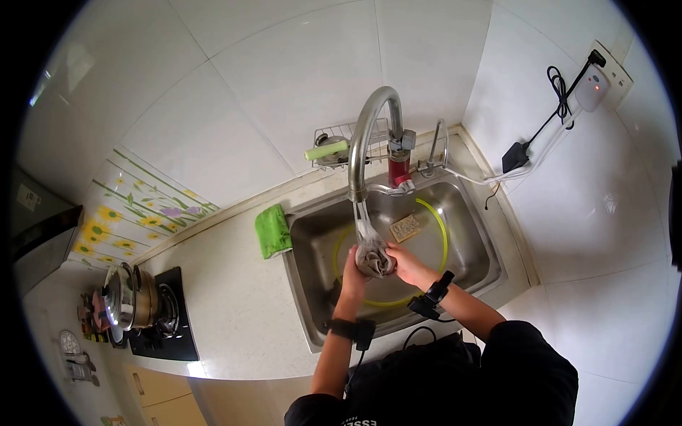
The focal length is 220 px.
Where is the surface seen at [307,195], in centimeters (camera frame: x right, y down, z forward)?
(-11.0, -5.6, 71.5)

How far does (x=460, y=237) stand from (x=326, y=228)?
1.597 feet

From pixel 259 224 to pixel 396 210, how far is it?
483 mm

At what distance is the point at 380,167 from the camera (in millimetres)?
685

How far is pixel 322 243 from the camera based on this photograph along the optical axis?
83.1 centimetres

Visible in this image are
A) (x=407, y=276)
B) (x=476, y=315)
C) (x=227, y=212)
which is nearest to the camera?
(x=476, y=315)

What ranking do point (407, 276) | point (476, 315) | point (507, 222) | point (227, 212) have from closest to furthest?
point (476, 315) → point (407, 276) → point (507, 222) → point (227, 212)

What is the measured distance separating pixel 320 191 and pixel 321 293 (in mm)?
368

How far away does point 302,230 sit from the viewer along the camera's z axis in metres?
0.770

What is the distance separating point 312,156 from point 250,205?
360mm

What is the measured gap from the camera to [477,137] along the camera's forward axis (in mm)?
569

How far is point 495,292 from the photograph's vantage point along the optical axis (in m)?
0.489

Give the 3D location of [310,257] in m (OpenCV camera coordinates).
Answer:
(-0.113, 0.165, 0.806)

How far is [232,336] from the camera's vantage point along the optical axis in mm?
587

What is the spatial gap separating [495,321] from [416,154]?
1.775ft

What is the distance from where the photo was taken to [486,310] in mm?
326

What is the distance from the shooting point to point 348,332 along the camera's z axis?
1.339ft

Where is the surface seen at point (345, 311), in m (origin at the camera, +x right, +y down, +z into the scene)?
(0.009, 0.203, 0.429)

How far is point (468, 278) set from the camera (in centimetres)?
66.1

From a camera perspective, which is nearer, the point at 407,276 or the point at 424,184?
the point at 407,276

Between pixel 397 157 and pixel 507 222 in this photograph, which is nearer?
pixel 397 157

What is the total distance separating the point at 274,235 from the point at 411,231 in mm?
471

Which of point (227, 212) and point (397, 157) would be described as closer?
point (397, 157)
